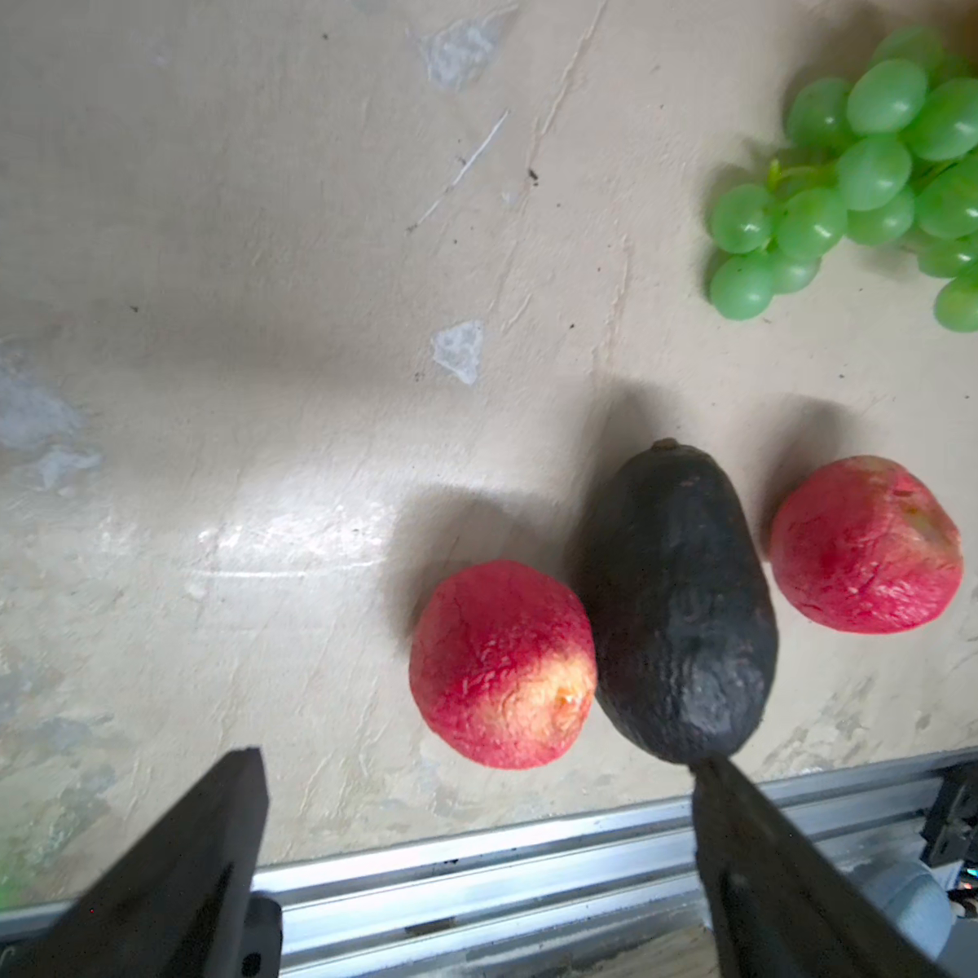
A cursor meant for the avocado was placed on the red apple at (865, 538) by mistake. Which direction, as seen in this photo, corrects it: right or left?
left
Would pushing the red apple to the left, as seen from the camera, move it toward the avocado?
yes
